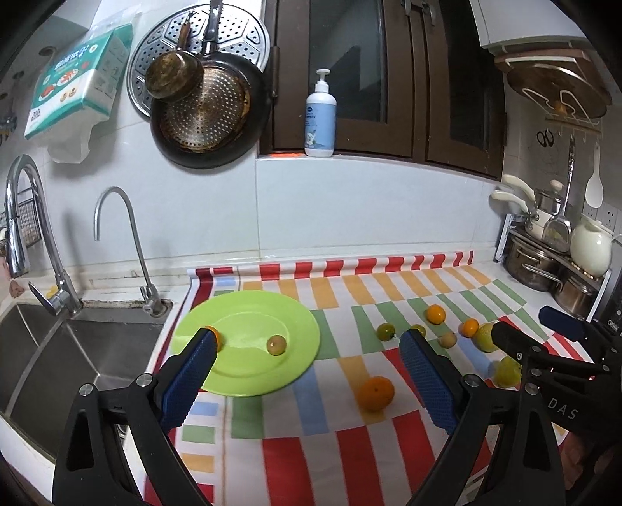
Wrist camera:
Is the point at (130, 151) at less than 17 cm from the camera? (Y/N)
N.
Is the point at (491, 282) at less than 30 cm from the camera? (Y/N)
N.
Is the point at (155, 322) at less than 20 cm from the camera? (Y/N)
N.
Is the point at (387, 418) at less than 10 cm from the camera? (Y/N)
N.
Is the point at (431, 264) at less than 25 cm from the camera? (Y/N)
N.
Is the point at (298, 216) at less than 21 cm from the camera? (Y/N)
N.
